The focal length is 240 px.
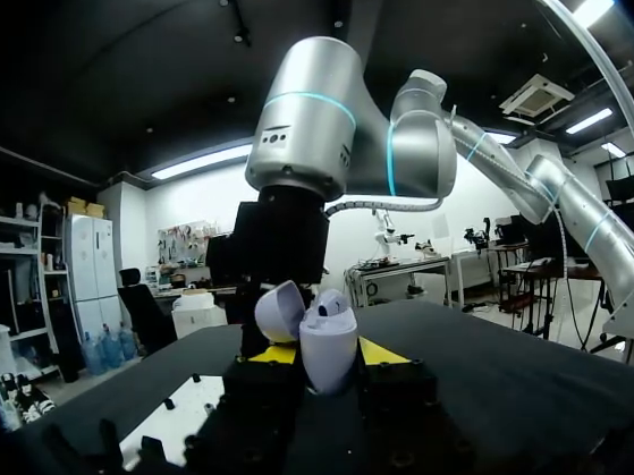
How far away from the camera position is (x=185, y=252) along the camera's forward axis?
3182mm

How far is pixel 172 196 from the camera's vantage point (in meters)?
3.384

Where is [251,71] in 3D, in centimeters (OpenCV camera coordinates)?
(-86.2, -209.2, 241.2)

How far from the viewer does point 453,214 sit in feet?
10.148

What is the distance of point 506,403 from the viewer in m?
0.126

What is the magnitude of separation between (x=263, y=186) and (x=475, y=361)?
0.318m

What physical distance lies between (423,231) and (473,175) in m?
1.410

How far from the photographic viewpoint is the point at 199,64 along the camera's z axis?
2.041 m

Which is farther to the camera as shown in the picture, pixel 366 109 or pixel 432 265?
pixel 432 265

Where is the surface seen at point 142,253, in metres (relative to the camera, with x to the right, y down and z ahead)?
(-2.861, 0.215, 3.141)

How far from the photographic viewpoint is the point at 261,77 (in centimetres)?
254.9

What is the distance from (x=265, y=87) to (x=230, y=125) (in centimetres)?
72.8

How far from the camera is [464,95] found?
9.324ft

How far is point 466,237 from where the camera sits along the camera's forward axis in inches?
103.12

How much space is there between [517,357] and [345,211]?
3.023 metres

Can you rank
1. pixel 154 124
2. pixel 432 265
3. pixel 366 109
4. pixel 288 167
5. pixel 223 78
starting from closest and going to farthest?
pixel 288 167, pixel 366 109, pixel 432 265, pixel 223 78, pixel 154 124

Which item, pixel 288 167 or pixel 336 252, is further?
pixel 336 252

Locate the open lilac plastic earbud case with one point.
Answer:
[322,344]
